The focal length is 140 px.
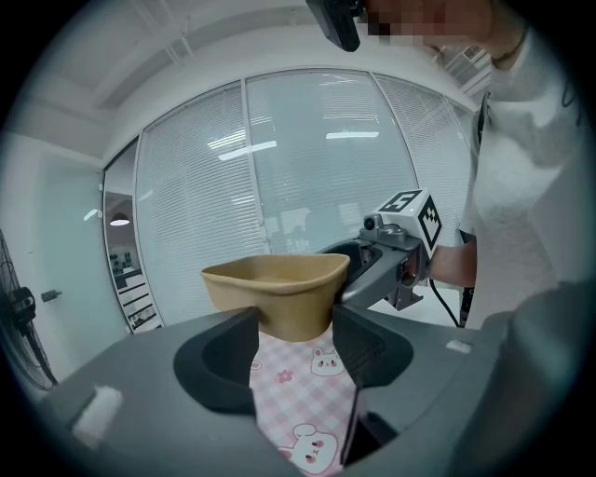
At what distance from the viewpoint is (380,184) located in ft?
2.594

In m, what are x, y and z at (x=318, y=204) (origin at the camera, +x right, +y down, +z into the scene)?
(0.119, -0.194, 0.797)

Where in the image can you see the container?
[276,293]

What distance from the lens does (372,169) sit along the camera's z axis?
78.4cm

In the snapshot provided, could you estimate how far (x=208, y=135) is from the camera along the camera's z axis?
77.4 cm

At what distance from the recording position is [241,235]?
0.807 m

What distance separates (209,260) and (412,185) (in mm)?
1472

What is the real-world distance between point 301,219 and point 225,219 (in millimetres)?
463

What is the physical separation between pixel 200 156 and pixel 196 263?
0.738 metres

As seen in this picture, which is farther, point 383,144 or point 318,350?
point 383,144

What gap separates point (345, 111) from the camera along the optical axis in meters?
0.756

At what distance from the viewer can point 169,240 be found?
81.4 cm

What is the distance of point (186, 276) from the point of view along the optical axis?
82.9 cm

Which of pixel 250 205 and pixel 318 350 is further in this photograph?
pixel 250 205

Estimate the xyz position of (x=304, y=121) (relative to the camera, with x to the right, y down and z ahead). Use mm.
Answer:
(42, -761, 762)

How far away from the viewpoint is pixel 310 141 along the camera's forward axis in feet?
2.532

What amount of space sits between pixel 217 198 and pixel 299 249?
0.604 metres
